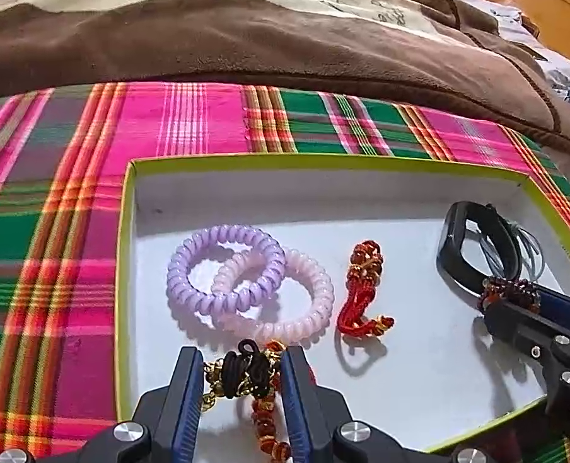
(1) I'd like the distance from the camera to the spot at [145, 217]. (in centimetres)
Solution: Roughly 18.9 centimetres.
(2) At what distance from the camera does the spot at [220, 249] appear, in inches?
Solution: Roughly 7.3 inches.
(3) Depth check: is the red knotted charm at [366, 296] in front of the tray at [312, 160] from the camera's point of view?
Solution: Yes.
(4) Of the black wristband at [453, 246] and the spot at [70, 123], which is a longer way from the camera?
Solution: The spot at [70, 123].
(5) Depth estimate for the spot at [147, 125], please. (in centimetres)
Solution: Roughly 25.7 centimetres.
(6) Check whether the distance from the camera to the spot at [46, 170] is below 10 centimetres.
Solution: No.
